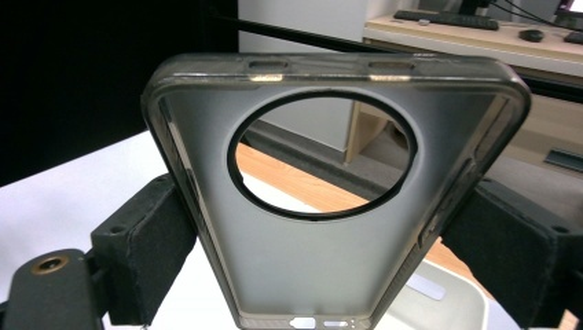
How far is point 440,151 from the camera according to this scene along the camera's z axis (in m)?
0.066

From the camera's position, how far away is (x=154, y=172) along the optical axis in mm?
539

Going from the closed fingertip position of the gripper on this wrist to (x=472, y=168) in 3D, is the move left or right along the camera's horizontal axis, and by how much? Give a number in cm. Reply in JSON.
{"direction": "right", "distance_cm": 3.3}

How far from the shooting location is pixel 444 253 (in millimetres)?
435

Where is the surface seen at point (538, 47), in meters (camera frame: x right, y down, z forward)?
(0.840, -0.398, 1.007)

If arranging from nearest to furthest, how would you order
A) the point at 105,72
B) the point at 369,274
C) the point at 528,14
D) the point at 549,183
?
the point at 369,274 → the point at 105,72 → the point at 528,14 → the point at 549,183

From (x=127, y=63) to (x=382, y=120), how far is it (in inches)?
59.46

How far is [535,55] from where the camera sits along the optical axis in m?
1.000

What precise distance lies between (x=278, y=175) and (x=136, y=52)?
88.6 centimetres

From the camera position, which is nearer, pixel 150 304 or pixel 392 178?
pixel 150 304

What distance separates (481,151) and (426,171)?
0.039 feet

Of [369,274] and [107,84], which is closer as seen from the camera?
[369,274]

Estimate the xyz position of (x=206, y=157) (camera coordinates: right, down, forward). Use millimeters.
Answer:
(-19, -2, 68)

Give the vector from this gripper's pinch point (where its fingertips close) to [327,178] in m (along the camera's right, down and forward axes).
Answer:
(0.194, 0.067, 1.522)

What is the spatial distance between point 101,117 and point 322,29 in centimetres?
98.0

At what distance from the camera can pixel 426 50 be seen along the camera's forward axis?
1.159m

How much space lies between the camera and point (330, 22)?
131.1 cm

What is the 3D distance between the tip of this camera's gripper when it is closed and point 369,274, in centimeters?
3.8

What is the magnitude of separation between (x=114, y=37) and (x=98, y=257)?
1.211 metres

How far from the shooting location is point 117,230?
65 millimetres

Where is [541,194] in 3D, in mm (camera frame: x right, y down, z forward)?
(1305, 156, 1545)

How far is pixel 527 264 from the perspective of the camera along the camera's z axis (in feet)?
0.213

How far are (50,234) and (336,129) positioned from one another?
4.568 feet

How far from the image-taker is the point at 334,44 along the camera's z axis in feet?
3.603

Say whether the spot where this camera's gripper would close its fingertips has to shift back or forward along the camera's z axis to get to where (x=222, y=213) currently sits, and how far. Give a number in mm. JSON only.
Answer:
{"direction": "back", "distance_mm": 30}

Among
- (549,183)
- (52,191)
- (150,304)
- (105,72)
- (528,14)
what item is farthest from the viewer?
(549,183)
